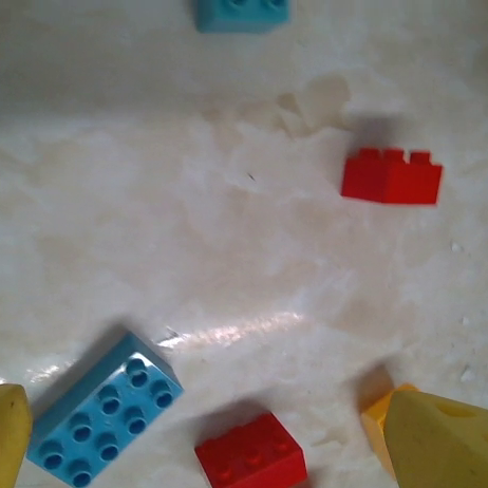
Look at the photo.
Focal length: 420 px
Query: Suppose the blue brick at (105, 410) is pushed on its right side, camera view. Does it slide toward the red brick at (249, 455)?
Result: no
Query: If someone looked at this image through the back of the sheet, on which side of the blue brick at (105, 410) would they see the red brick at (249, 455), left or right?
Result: left
